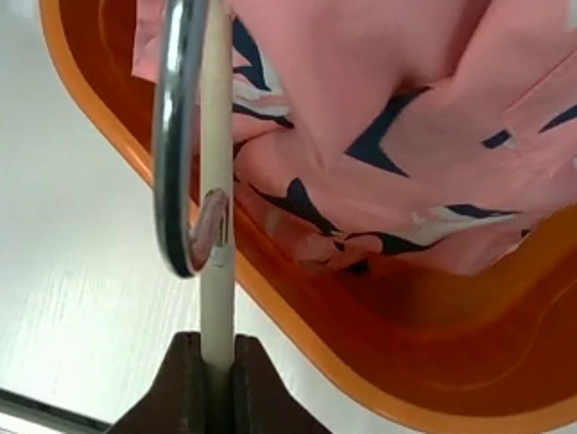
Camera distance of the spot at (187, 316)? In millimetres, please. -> approximately 419 mm
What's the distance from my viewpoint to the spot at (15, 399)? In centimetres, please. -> approximately 42.5 cm
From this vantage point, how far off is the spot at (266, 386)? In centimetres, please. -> approximately 10.8 cm
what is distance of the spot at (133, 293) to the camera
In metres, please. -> approximately 0.423 m
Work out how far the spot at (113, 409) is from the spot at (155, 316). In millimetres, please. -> approximately 63 mm
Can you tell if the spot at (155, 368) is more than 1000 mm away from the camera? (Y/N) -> N
